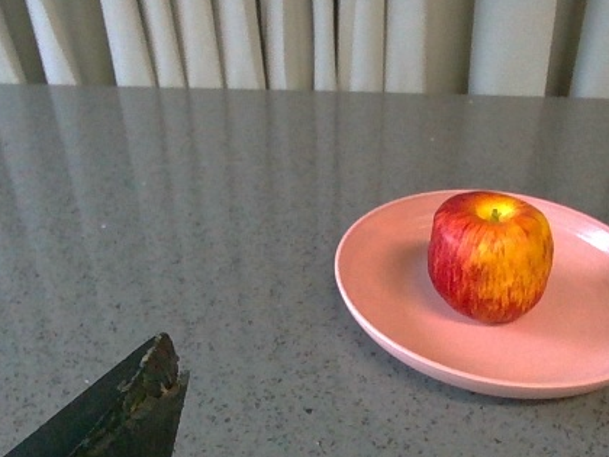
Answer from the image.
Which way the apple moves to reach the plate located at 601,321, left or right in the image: right.
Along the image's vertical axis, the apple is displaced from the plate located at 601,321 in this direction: up.
